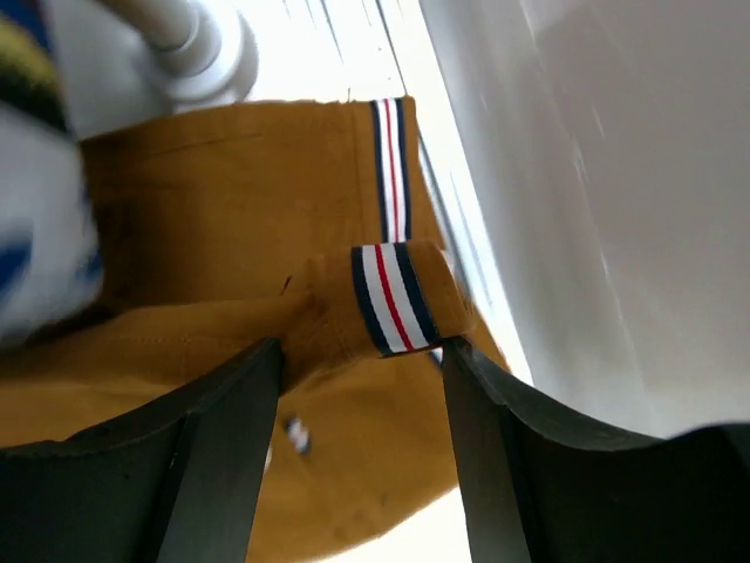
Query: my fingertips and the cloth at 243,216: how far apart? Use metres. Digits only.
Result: 0.120
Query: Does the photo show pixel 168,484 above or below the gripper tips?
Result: below
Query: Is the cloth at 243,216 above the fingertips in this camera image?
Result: yes
